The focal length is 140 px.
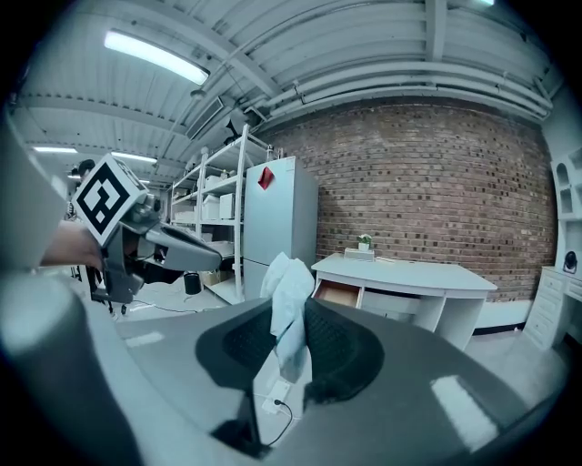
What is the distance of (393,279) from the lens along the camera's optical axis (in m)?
0.65

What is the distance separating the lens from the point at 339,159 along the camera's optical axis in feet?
4.34

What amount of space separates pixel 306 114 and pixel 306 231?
1.59 meters

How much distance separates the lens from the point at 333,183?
137.5 cm

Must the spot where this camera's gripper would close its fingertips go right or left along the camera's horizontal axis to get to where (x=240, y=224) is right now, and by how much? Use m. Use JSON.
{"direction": "left", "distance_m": 0.476}

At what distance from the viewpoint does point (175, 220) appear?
91.39 inches

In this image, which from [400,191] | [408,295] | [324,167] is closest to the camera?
[408,295]

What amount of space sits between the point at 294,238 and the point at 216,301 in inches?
53.34

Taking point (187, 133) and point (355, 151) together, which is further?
point (187, 133)

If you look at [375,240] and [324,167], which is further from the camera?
[324,167]

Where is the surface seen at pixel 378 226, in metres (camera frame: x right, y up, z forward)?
(0.787, 0.060, 1.162)

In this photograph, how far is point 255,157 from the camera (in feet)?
5.00

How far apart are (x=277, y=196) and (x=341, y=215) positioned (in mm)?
702

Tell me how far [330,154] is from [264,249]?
122.4 centimetres

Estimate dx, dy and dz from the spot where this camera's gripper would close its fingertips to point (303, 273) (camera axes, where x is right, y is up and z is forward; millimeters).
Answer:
(15, 17, 10)

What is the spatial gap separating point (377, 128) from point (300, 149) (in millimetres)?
913

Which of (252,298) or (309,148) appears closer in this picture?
(252,298)

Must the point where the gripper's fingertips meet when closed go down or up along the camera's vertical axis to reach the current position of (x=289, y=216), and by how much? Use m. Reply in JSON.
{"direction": "up", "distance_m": 0.167}

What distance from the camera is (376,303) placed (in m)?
1.07

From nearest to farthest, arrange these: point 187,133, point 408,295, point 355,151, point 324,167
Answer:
point 408,295 < point 355,151 < point 324,167 < point 187,133

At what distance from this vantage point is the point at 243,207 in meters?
1.21

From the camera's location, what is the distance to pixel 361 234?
124.7cm

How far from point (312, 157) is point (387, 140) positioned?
832 millimetres

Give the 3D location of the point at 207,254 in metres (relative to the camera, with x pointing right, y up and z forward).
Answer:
(-0.101, -0.026, 0.145)

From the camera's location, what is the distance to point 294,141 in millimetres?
1601

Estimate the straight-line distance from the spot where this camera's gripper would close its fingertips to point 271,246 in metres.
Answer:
0.94

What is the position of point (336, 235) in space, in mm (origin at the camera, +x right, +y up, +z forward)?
(439, -28, 1372)
